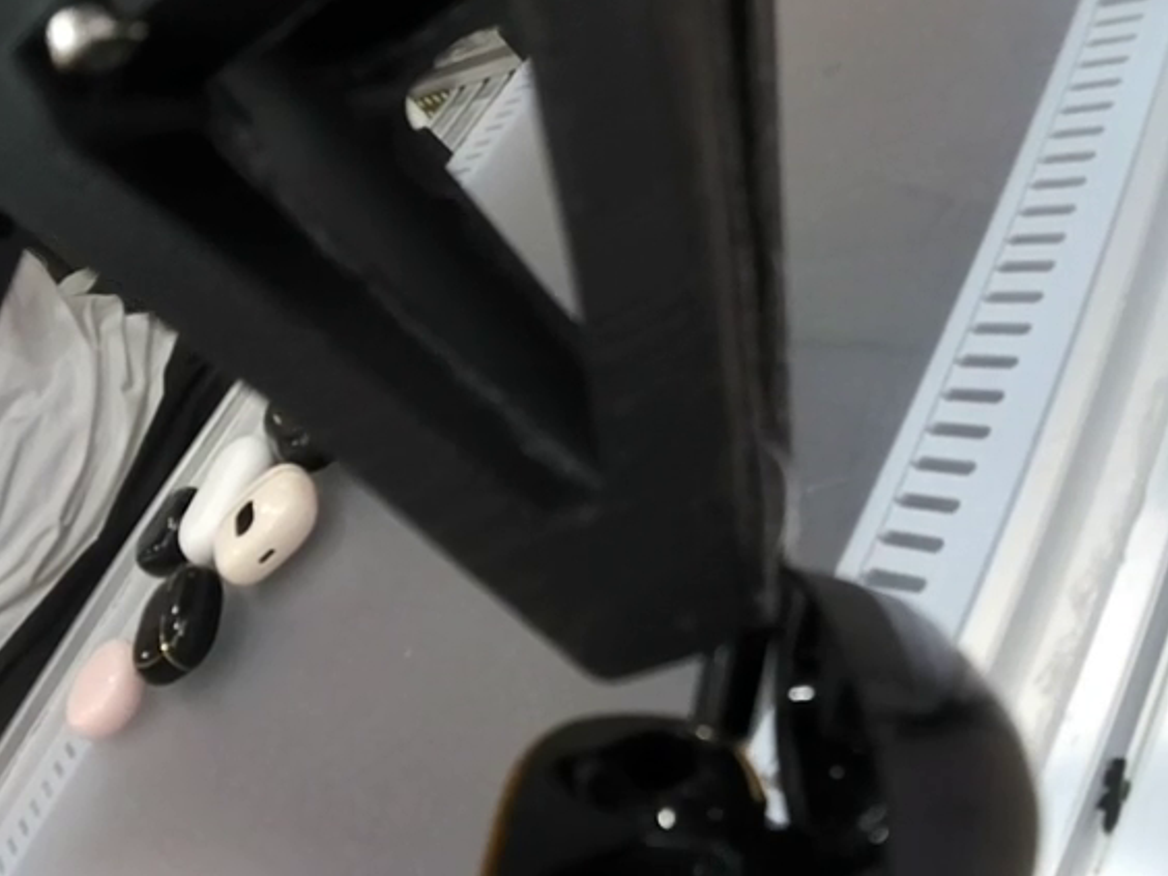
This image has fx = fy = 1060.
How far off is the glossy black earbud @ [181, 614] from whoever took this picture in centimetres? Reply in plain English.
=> Relative to the camera, the glossy black earbud @ [181, 614] sits at a depth of 42.6 centimetres.
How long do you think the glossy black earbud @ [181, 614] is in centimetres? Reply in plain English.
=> From one end to the other, the glossy black earbud @ [181, 614] is roughly 5.3 centimetres.
